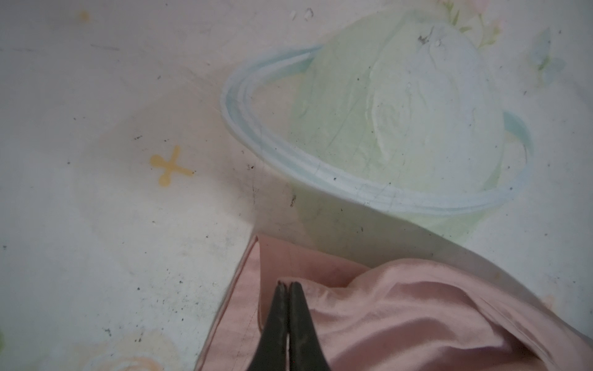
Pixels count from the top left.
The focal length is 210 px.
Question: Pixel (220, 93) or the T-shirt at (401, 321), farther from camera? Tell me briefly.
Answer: The T-shirt at (401, 321) is the more distant one.

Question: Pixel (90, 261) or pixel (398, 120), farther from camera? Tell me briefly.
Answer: Pixel (398, 120) is the more distant one.

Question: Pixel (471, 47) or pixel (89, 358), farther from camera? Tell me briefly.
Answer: Pixel (471, 47) is the more distant one.

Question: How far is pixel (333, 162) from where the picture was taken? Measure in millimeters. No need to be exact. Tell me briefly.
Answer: I'd estimate 149 mm.

